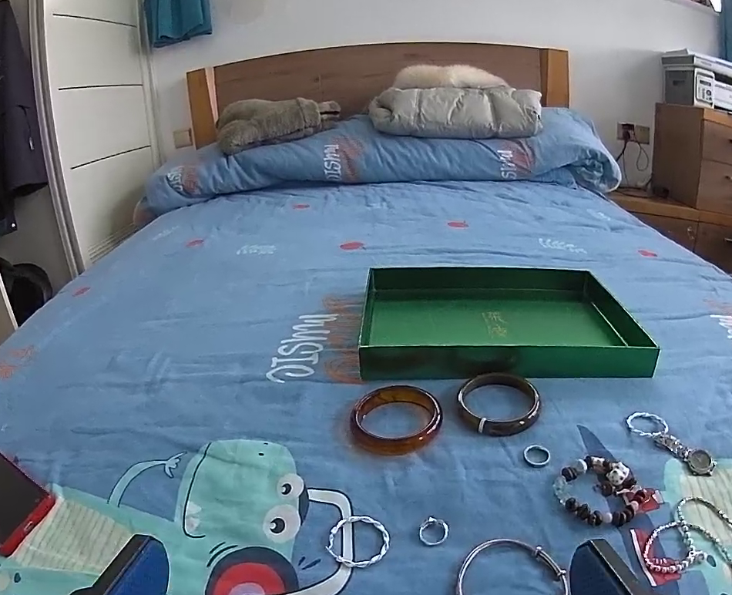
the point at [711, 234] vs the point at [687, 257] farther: point at [711, 234]
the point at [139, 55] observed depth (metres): 1.75
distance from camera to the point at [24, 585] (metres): 0.24
